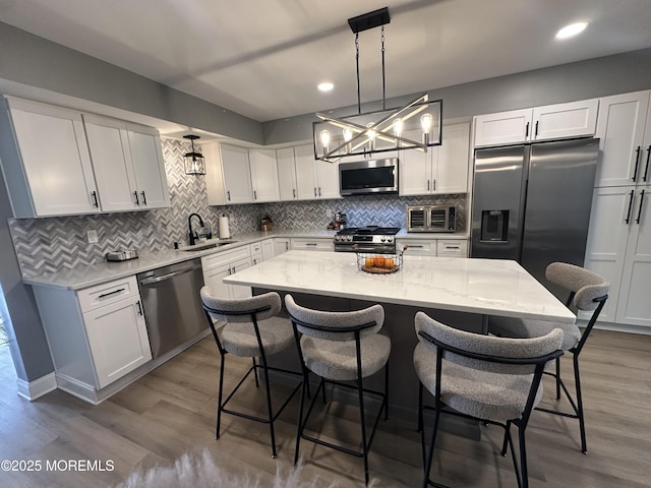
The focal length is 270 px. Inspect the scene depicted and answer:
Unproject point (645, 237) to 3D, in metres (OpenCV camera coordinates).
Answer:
(3.03, -0.06, 2.57)

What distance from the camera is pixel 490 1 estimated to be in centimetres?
167

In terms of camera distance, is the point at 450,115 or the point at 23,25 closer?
the point at 23,25

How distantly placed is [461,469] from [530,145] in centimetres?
281

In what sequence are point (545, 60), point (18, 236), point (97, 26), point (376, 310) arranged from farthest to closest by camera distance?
1. point (545, 60)
2. point (18, 236)
3. point (97, 26)
4. point (376, 310)

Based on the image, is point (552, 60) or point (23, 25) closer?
point (23, 25)

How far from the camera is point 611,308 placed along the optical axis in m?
2.76

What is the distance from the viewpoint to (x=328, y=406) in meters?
1.97

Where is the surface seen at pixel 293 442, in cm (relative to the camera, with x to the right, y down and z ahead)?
(-20, 123, 168)

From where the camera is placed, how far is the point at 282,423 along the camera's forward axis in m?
1.83

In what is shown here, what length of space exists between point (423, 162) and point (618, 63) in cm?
182

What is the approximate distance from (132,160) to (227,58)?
4.25ft

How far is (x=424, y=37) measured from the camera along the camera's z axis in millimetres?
2016

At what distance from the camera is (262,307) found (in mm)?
1398

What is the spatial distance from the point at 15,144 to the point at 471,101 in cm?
394

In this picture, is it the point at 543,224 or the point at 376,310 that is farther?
the point at 543,224

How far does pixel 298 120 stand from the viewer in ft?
12.3

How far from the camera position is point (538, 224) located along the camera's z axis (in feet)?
8.93

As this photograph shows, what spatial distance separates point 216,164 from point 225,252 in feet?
4.10

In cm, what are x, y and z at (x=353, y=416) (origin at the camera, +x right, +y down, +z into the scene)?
(19, 118, 185)

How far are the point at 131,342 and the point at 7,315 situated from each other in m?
0.87

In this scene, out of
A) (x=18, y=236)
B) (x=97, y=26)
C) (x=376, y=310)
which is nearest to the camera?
(x=376, y=310)

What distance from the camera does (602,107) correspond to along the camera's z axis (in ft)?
8.26
